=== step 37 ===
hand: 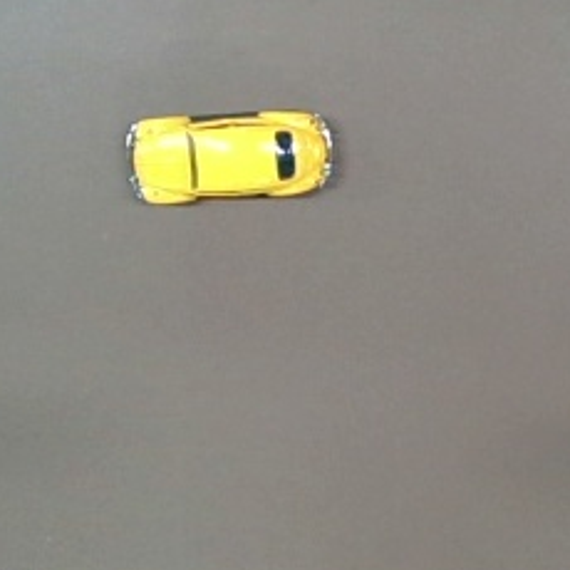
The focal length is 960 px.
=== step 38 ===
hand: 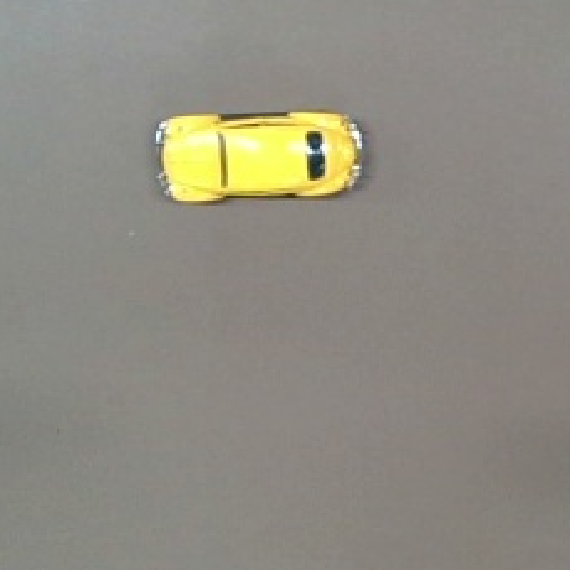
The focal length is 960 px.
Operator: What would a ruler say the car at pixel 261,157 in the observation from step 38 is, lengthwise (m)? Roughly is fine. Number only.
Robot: 0.11
